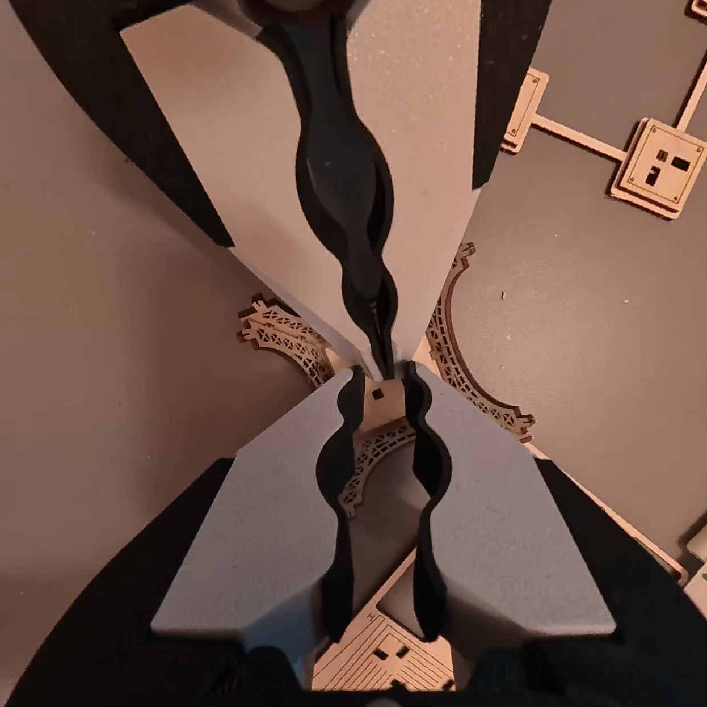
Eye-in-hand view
<question>Tell me whether the spot at pixel (186, 568) is closer to the camera than the spot at pixel (53, 280).</question>
<answer>Yep.</answer>
<question>Given the spot at pixel (611, 324) and the spot at pixel (467, 639), return the one farther from the camera.</question>
<answer>spot at pixel (611, 324)</answer>
<question>Need depth of the spot at pixel (377, 144) from the camera. Report lengths in cm. Round it. Just the number.</question>
<answer>10</answer>
<question>Work out how far the spot at pixel (79, 367) is from the camera's viewpoint. Report lengths in cm. Round it. Just the number.</question>
<answer>17</answer>
<question>What's the range from the camera to the spot at pixel (421, 237)? Report lengths in cm. Round it. Just the number.</question>
<answer>11</answer>
<question>I'd like to know the distance between the spot at pixel (377, 144) and the spot at pixel (467, 639). Report lengths in cm. Round it. Just the number.</question>
<answer>10</answer>
